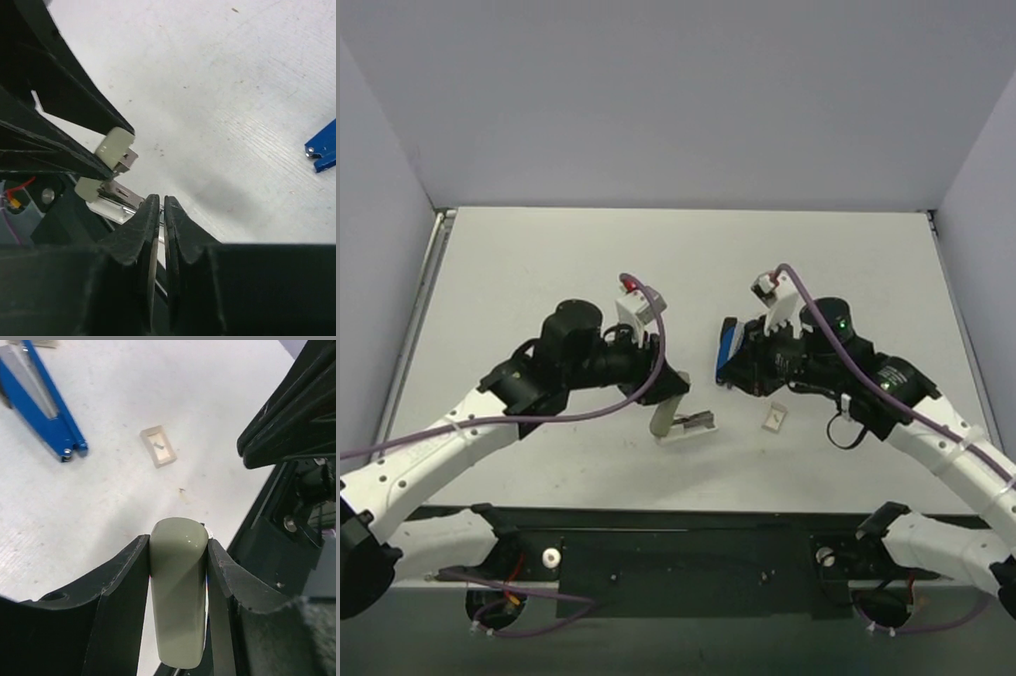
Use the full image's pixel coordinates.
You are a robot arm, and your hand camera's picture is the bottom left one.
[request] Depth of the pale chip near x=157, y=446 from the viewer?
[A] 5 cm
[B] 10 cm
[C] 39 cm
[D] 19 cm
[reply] C
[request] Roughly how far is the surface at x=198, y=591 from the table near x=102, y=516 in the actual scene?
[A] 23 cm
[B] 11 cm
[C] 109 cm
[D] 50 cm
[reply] A
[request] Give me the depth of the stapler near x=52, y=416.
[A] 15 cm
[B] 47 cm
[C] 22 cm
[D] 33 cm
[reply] D
